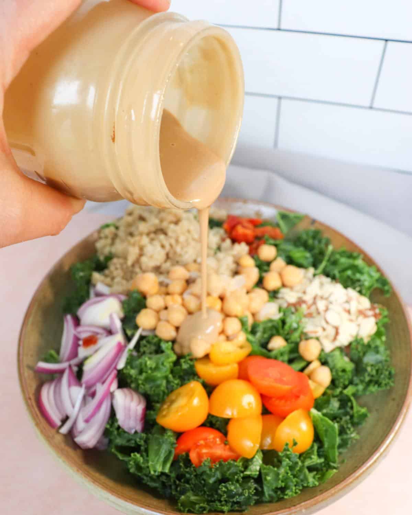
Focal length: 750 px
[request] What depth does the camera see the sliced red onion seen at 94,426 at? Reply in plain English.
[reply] 0.428 meters or so.
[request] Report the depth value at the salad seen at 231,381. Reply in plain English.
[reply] About 0.433 meters.
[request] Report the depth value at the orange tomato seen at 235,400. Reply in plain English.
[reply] Depth: 0.419 meters.
